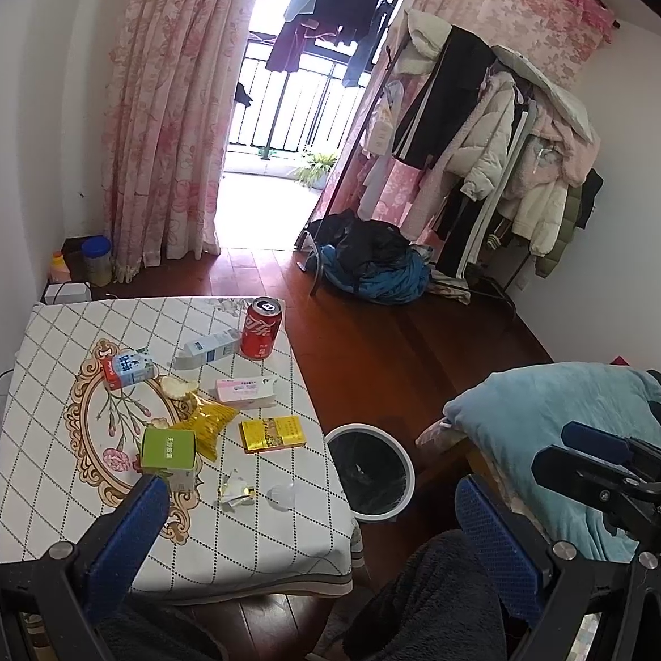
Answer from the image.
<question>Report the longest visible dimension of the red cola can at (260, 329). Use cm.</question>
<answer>Probably 12.1 cm.</answer>
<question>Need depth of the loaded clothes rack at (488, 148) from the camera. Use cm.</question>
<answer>Somewhere near 103.1 cm.</answer>
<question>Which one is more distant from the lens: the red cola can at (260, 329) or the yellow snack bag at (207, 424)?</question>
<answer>The red cola can, it's more distant.</answer>
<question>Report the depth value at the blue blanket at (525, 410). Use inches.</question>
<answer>25.3 in, roughly.</answer>
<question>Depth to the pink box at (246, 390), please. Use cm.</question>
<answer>The depth is 56.3 cm.</answer>
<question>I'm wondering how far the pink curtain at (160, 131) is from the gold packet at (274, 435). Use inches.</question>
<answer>About 44.7 in.</answer>
